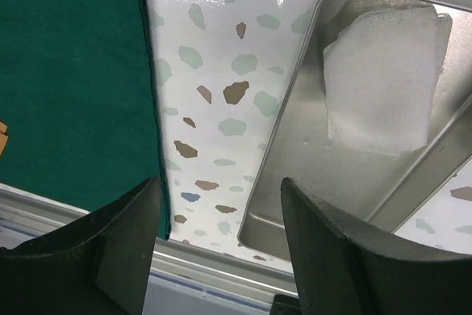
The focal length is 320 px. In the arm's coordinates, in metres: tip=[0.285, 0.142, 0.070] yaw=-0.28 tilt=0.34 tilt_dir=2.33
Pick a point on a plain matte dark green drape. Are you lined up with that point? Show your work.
Plain matte dark green drape: pixel (54, 45)
Going straight down, the gripper lands at: (251, 109)
Gap right in the picture ≈ -0.131 m
Gap up in the picture ≈ 0.027 m
Picture right, in the arm's axes = (cos(yaw), sin(yaw)) = (cos(-0.28), sin(-0.28)) = (0.961, -0.276)
Picture up, in the arm's axes = (-sin(yaw), cos(yaw)) = (0.276, 0.961)
Move = gap right × picture right + gap up × picture up = -0.131 × (0.961, -0.276) + 0.027 × (0.276, 0.961) = (-0.118, 0.062) m
Target = tip + move = (0.285, 0.142) + (-0.118, 0.062) = (0.167, 0.204) m
Distance to move = √((-0.118)² + 0.062²) = 0.133 m
Lined up (within 0.02 m)? 0.133 ≥ 0.02, so no
